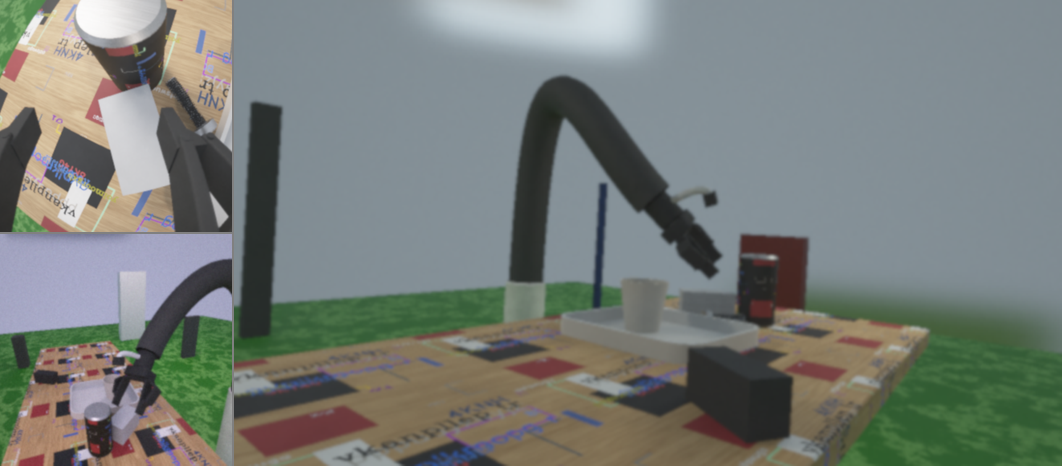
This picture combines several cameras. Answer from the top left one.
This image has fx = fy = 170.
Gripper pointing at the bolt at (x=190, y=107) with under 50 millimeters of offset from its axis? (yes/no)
no
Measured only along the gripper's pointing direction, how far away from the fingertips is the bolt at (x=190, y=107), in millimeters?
Looks like 50 millimeters.
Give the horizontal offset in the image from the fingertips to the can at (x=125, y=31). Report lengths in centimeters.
It's 1.8 centimeters to the right.
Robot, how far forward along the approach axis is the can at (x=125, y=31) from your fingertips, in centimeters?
The can at (x=125, y=31): 1.1 centimeters.
